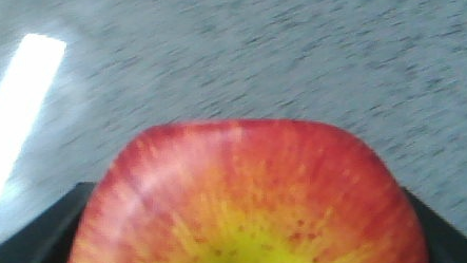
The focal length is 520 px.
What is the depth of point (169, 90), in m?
0.237
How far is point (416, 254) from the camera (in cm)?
8.6
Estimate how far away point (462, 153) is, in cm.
23.2
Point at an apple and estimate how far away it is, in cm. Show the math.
Pixel: (236, 240)
Edges: (74, 240), (424, 240)
Size in the image = 424 − 74 = 350 px
Physical size ≈ 5.7 cm
Depth = focal length × physical size / size in the image = 520 × 5.7 / 350 = 8.5 cm
